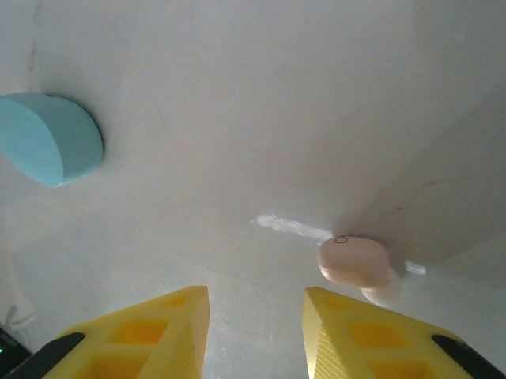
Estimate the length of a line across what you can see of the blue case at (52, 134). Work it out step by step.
Actual span: about 4.3 cm
Endpoints: (52, 94), (52, 187)
Span in the image = 187 - 94 = 93 px
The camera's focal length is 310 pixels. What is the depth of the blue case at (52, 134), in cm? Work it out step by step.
Depth = focal length * actual span / span in the image = 310 * 4.3 / 93 = 14.3 cm
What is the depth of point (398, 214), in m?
0.09
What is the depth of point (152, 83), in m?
0.12
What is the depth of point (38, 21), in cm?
14.0
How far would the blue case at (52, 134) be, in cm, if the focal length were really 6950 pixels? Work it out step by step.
Depth = focal length * actual span / span in the image = 6950 * 4.3 / 93 = 321.3 cm
